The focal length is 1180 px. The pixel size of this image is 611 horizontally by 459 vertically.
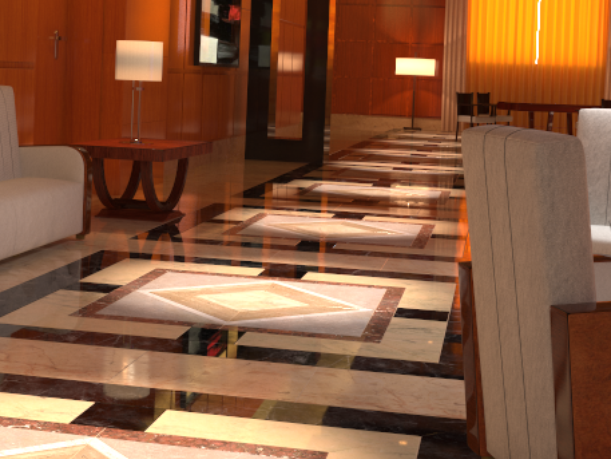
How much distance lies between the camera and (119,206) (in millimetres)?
8626

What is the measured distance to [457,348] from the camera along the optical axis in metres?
4.90

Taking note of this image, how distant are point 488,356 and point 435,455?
1.35 feet

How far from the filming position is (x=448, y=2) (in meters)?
25.2

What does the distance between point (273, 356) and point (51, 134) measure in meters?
5.60

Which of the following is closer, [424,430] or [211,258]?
[424,430]

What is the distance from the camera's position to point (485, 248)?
3175 millimetres

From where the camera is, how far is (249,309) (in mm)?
5455

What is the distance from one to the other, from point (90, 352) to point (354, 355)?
1019mm

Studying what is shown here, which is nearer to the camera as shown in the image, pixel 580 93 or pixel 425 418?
pixel 425 418

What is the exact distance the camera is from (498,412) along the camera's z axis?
3.26 metres

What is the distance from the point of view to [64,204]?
686 cm

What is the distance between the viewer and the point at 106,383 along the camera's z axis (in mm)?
4087

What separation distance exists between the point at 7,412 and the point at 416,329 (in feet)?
6.80

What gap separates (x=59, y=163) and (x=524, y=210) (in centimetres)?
480

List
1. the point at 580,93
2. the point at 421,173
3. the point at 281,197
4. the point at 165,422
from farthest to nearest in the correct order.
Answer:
the point at 580,93
the point at 421,173
the point at 281,197
the point at 165,422

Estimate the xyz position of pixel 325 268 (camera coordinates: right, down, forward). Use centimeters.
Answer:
(11, 21, 672)

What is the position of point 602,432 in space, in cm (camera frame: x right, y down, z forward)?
(66, 45, 276)

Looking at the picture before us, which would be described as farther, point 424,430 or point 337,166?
point 337,166

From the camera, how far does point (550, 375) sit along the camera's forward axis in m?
2.86

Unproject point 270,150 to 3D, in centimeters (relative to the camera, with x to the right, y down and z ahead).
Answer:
(-43, -97, 1460)

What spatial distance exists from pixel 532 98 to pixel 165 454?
22.8m

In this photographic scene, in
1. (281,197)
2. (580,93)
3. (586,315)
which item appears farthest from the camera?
(580,93)
